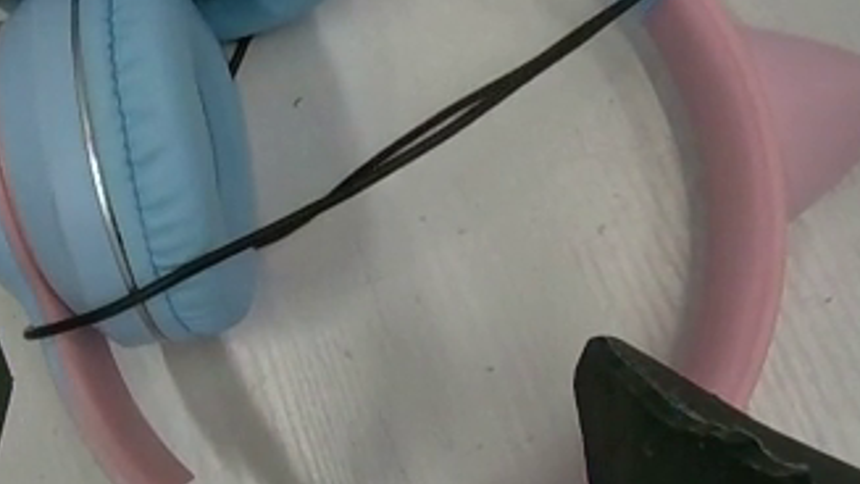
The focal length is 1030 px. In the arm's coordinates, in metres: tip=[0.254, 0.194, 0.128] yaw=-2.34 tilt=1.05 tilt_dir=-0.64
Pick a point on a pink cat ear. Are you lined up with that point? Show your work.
Pink cat ear: pixel (837, 98)
Where the gripper would land if it went straight down: (399, 377)
Error right in the image ≈ 0.104 m
Error up in the image ≈ 0.064 m
Image right, in the arm's axes = (cos(yaw), sin(yaw)) = (cos(-2.34), sin(-2.34)) = (-0.696, -0.718)
Image up, in the arm's axes = (-sin(yaw), cos(yaw)) = (0.718, -0.696)
Move = error right * image right + error up * image up = 0.104 * (-0.696, -0.718) + 0.064 * (0.718, -0.696) = (-0.026, -0.119) m
New position = tip + move = (0.254, 0.194) + (-0.026, -0.119) = (0.228, 0.075) m
Length of the move = sqrt((-0.026)^2 + (-0.119)^2) = 0.122 m
Lined up (within 0.02 m)? 0.122 >= 0.02, so no
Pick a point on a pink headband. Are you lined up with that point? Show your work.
Pink headband: pixel (785, 111)
Where the gripper would land if it went straight down: (399, 377)
Error right in the image ≈ 0.092 m
Error up in the image ≈ 0.062 m
Image right, in the arm's axes = (cos(yaw), sin(yaw)) = (cos(-2.34), sin(-2.34)) = (-0.696, -0.718)
Image up, in the arm's axes = (-sin(yaw), cos(yaw)) = (0.718, -0.696)
Move = error right * image right + error up * image up = 0.092 * (-0.696, -0.718) + 0.062 * (0.718, -0.696) = (-0.020, -0.109) m
New position = tip + move = (0.254, 0.194) + (-0.020, -0.109) = (0.234, 0.085) m
Length of the move = sqrt((-0.020)^2 + (-0.109)^2) = 0.111 m
Lined up (within 0.02 m)? 0.111 >= 0.02, so no
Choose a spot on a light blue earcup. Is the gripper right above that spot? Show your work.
Light blue earcup: pixel (117, 114)
Where the gripper would land if it went straight down: (399, 377)
Error right in the image ≈ -0.043 m
Error up in the image ≈ 0.047 m
Image right, in the arm's axes = (cos(yaw), sin(yaw)) = (cos(-2.34), sin(-2.34)) = (-0.696, -0.718)
Image up, in the arm's axes = (-sin(yaw), cos(yaw)) = (0.718, -0.696)
Move = error right * image right + error up * image up = -0.043 * (-0.696, -0.718) + 0.047 * (0.718, -0.696) = (0.064, -0.002) m
New position = tip + move = (0.254, 0.194) + (0.064, -0.002) = (0.318, 0.192) m
Length of the move = sqrt(0.064^2 + (-0.002)^2) = 0.064 m
Lined up (within 0.02 m)? 0.064 >= 0.02, so no
